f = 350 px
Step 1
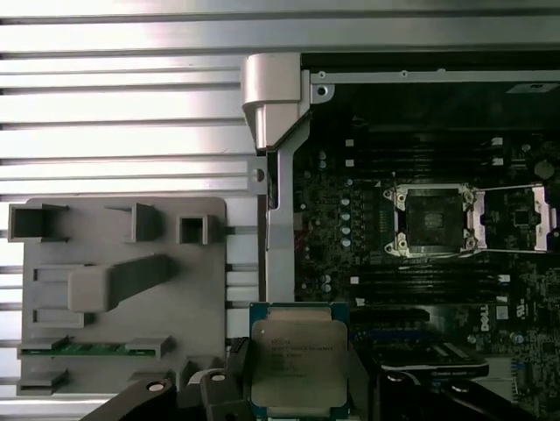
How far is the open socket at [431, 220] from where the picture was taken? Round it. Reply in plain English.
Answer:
The distance between the lens and the open socket at [431, 220] is 0.35 m.
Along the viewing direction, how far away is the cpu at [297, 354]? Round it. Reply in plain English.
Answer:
Along the camera's viewing axis, the cpu at [297, 354] is 0.15 m out.
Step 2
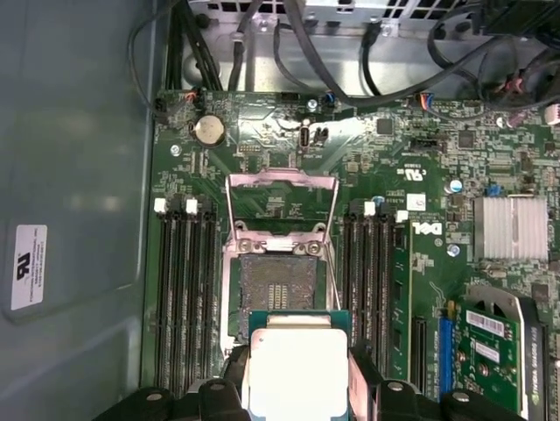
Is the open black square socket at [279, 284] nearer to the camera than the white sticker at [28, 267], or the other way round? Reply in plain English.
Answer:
Of the white sticker at [28, 267] and the open black square socket at [279, 284], the lower depth value goes to the white sticker.
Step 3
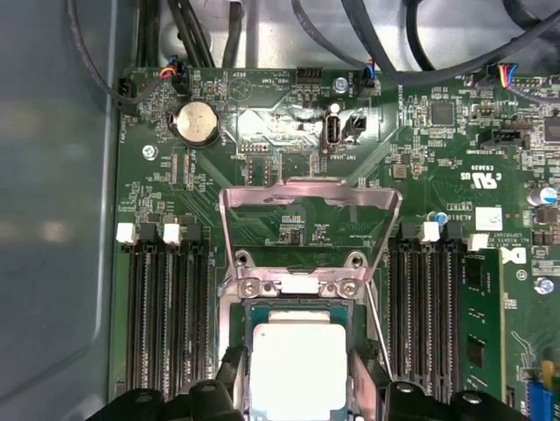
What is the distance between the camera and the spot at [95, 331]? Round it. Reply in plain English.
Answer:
The spot at [95, 331] is at a depth of 0.16 m.
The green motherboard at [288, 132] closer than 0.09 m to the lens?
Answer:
Nope.
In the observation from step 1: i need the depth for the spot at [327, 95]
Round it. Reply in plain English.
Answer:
The spot at [327, 95] has a depth from the camera of 0.21 m.
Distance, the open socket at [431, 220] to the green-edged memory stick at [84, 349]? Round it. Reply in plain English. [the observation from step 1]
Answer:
The estimated distance from the green-edged memory stick at [84, 349] to the open socket at [431, 220] is 0.38 m.
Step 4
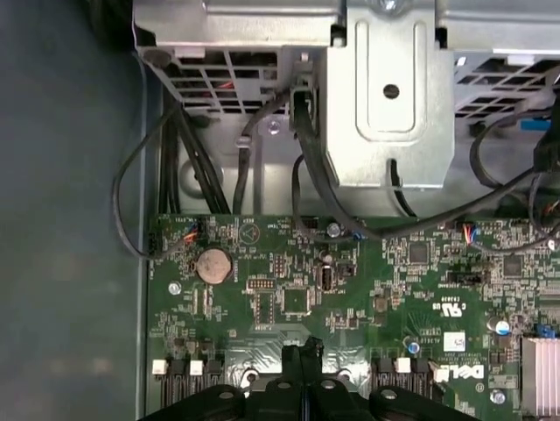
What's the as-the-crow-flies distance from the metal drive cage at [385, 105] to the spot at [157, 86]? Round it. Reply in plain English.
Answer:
The actual distance between the metal drive cage at [385, 105] and the spot at [157, 86] is close to 0.14 m.
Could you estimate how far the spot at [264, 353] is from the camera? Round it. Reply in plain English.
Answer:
The spot at [264, 353] has a depth from the camera of 0.21 m.
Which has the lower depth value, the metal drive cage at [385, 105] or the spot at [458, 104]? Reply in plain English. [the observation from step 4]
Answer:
Of the metal drive cage at [385, 105] and the spot at [458, 104], the camera is closer to the metal drive cage at [385, 105].
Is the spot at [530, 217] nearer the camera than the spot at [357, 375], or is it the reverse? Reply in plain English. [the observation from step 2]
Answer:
Between the spot at [530, 217] and the spot at [357, 375], the one more in the foreground is the spot at [357, 375].
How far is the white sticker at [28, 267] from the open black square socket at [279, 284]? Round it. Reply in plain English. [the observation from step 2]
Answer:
The 3D distance between the white sticker at [28, 267] and the open black square socket at [279, 284] comes to 0.14 m.
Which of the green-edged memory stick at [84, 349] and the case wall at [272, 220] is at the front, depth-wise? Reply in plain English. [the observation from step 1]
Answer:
Of the green-edged memory stick at [84, 349] and the case wall at [272, 220], the shallower in depth is the case wall.
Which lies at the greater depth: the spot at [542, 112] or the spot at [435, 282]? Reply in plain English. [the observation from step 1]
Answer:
Of the spot at [542, 112] and the spot at [435, 282], the one farther from the camera is the spot at [435, 282].
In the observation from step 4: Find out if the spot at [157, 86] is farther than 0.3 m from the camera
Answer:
Nope.
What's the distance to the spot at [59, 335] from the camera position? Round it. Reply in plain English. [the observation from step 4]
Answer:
The spot at [59, 335] lies at roughly 0.13 m from the camera.
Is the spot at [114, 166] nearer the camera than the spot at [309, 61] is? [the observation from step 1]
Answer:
Nope.
